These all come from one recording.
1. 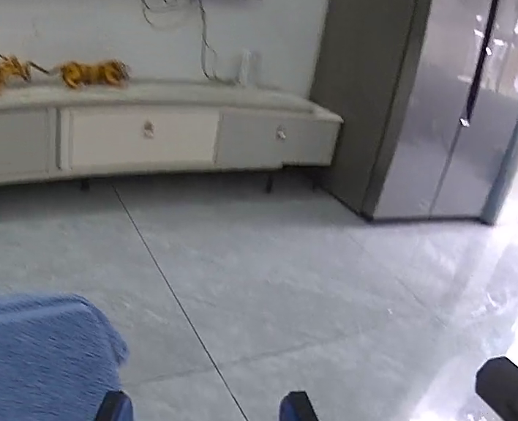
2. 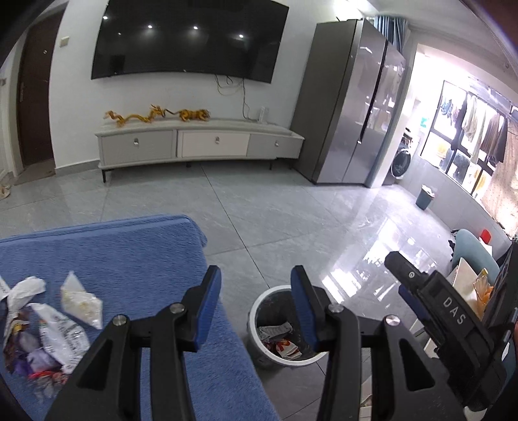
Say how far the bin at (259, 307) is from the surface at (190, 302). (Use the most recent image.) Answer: Approximately 0.48 metres.
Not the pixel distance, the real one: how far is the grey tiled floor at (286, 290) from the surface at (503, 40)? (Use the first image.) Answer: I'd say 1.57 metres.
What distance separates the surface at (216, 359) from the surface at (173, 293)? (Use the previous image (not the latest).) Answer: Looks like 0.27 metres.
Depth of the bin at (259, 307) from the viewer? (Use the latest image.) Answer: It's 0.51 metres away.
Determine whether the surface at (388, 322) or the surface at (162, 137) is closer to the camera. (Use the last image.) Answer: The surface at (388, 322) is closer to the camera.
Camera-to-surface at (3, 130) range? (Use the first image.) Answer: 1.31 metres or so.
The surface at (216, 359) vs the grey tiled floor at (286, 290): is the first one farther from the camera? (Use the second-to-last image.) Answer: No.
